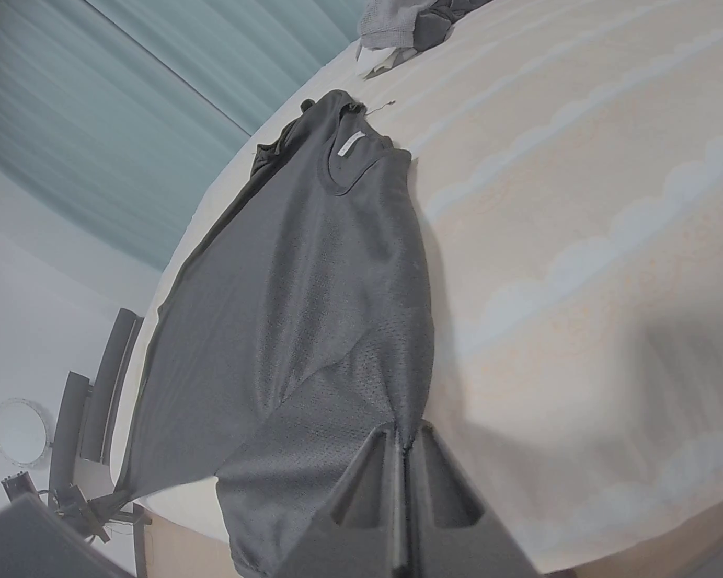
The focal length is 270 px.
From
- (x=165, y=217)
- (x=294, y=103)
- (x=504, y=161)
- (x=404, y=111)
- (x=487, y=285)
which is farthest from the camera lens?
(x=165, y=217)

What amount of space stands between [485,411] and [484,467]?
0.064ft

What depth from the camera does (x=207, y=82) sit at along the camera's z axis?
3.892 feet

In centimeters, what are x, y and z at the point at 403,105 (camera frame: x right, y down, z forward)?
(3.8, -18.1, 23.4)

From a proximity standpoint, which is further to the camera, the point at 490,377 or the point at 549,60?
the point at 549,60

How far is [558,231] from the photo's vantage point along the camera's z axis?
89 mm

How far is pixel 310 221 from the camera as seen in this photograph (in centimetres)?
21.1

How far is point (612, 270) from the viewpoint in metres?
0.069

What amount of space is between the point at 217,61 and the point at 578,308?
5.981 ft

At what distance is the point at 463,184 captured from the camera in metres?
0.136

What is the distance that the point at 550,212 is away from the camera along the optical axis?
95 millimetres

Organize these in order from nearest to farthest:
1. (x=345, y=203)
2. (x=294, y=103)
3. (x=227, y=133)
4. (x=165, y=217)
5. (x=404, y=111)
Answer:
(x=345, y=203) < (x=404, y=111) < (x=294, y=103) < (x=227, y=133) < (x=165, y=217)

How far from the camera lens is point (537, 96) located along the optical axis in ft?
0.410

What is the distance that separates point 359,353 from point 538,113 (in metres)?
0.166

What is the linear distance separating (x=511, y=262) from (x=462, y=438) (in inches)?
2.79

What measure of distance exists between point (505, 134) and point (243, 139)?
1.770 metres

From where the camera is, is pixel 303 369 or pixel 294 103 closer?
pixel 303 369

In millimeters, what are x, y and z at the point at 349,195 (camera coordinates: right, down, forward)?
(-9, -64, 182)

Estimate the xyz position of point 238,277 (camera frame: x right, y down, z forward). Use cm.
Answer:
(-13.2, -1.2, 28.1)

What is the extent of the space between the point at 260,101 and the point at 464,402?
1760mm

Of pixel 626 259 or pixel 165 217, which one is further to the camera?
pixel 165 217

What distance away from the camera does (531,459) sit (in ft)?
0.217

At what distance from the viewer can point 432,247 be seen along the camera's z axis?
0.431ft
